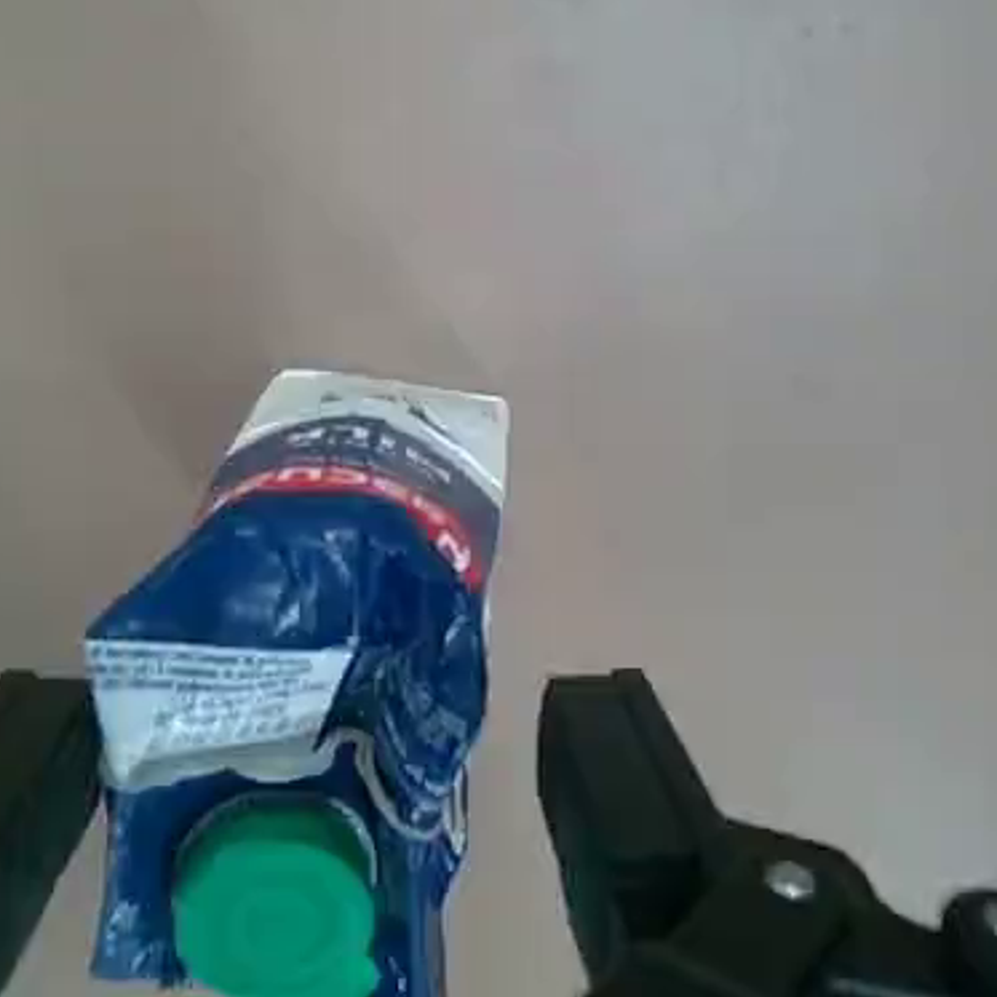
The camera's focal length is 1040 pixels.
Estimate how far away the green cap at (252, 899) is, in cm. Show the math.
True size ~ 2.9 cm
Edge pixels: (172, 899), (372, 899)
Size in the image = 372 - 172 = 200 px
Depth = focal length * true size / size in the image = 1040 * 2.9 / 200 = 15.1 cm
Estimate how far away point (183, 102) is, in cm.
32.4
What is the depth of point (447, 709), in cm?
15.3
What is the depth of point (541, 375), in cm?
33.2
